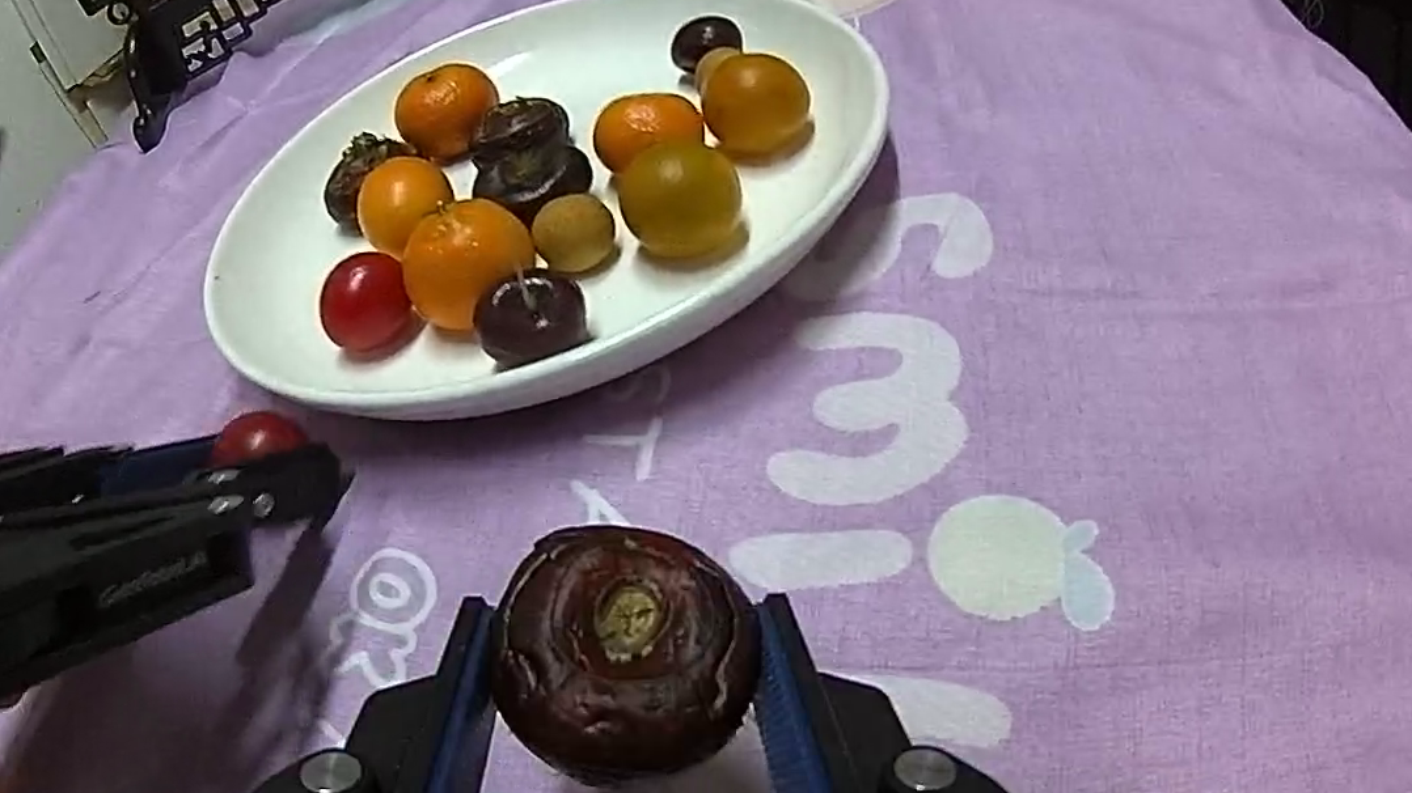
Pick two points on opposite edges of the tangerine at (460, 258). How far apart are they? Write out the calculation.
Physical span ≈ 4.0 cm
Edges: (414, 307), (507, 210)
Span in pixels = √((507 - 414)² + (307 - 210)²) = 134 px
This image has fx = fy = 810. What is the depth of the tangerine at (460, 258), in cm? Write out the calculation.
Depth = focal length · physical span / span in pixels = 810 · 4.0 / 134 = 24.2 cm
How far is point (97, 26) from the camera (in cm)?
122.7
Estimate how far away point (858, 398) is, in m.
0.200
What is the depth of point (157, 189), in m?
0.425
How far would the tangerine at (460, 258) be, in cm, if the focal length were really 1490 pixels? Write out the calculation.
Depth = focal length · physical span / span in pixels = 1490 · 4.0 / 134 = 44.5 cm
